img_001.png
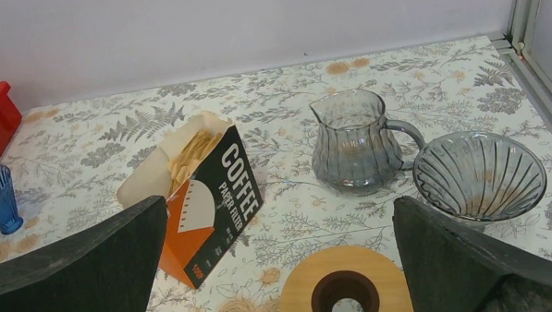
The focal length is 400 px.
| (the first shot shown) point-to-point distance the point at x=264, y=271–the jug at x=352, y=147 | 16.5 centimetres |
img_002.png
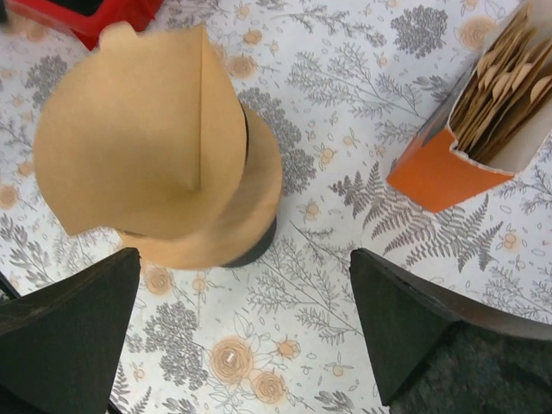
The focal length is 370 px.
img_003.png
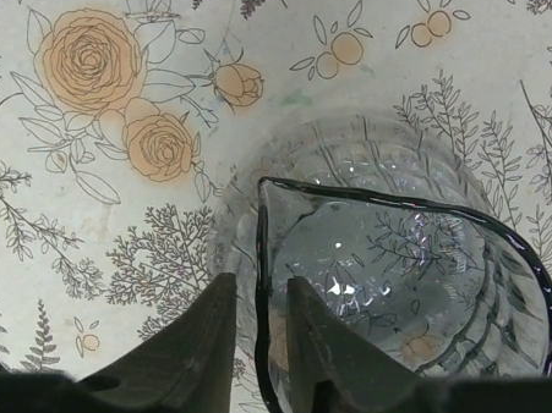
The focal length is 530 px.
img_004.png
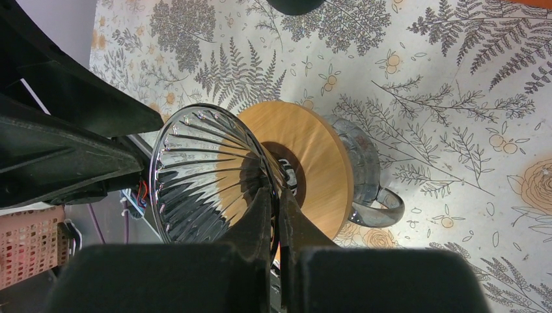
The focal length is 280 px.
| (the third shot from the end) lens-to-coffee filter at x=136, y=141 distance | 19.6 centimetres |
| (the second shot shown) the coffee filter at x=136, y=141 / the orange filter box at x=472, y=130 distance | 24.1 centimetres |
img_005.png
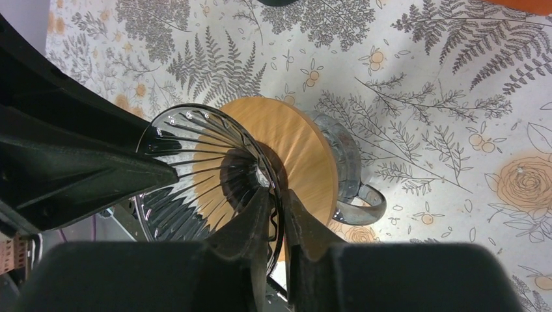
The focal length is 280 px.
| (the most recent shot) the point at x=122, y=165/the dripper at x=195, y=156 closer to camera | the point at x=122, y=165 |
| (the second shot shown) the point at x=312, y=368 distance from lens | 33.9 centimetres |
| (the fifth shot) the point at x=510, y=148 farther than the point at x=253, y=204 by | 9.5 centimetres |
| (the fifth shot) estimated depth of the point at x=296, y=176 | 18.2 centimetres |
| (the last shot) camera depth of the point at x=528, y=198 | 21.0 centimetres |
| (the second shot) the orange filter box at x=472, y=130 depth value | 28.9 centimetres |
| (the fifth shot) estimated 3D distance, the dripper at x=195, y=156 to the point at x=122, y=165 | 4.3 centimetres |
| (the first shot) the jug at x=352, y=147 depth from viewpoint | 44.0 centimetres |
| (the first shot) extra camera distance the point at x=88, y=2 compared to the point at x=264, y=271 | 26.7 centimetres |
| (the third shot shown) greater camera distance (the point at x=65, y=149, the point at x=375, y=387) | the point at x=65, y=149 |
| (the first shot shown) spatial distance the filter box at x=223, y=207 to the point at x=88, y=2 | 49.7 centimetres |
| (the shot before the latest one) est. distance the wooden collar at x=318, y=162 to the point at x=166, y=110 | 34.7 centimetres |
